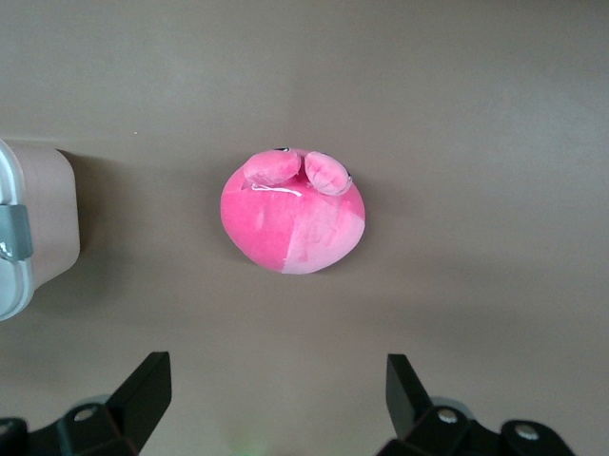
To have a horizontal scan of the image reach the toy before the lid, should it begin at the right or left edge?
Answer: right
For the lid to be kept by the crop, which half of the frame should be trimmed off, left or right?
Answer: right
